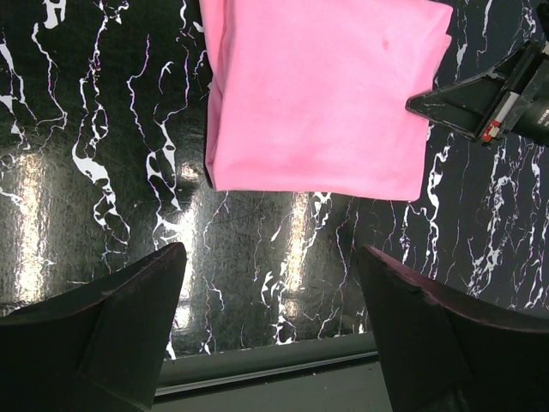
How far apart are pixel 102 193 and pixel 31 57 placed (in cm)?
10.8

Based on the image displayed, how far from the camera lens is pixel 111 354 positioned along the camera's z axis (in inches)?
3.28

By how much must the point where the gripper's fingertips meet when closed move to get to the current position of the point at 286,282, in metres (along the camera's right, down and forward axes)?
(0.013, 0.059, 0.208)

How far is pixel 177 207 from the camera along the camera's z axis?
0.299 m

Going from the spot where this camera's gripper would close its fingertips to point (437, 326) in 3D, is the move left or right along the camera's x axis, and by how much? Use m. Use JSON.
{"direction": "right", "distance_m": 0.040}

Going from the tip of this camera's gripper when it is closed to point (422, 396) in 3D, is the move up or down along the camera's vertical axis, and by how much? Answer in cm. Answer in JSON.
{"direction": "down", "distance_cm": 2.9}

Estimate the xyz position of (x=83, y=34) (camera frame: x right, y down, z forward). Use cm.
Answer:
(-14.5, -13.2, 25.0)

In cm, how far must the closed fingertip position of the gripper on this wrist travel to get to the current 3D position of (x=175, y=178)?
17.5

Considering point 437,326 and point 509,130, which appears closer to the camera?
point 437,326

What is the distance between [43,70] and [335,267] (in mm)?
324

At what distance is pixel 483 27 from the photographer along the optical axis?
42.2cm

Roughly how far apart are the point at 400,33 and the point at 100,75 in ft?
0.934

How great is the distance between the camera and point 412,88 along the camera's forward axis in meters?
0.366

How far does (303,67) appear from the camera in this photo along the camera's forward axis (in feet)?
0.983

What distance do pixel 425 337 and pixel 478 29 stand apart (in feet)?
1.564

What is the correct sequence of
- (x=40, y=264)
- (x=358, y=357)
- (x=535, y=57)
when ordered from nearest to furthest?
(x=40, y=264), (x=535, y=57), (x=358, y=357)

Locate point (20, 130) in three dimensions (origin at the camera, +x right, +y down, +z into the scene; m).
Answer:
(-0.188, -0.058, 0.243)

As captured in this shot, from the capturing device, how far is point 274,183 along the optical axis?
0.310m

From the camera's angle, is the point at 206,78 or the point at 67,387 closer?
the point at 67,387

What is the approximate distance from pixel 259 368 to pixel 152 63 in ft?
1.049

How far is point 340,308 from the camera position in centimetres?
39.4

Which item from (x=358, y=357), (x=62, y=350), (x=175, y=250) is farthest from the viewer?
(x=358, y=357)

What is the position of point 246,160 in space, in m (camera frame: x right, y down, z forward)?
(-0.026, -0.042, 0.294)

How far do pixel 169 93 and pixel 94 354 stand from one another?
24.8 cm

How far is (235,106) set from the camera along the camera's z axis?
0.914 feet

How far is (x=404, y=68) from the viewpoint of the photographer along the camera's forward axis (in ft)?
1.162

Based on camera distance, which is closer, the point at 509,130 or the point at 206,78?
the point at 206,78
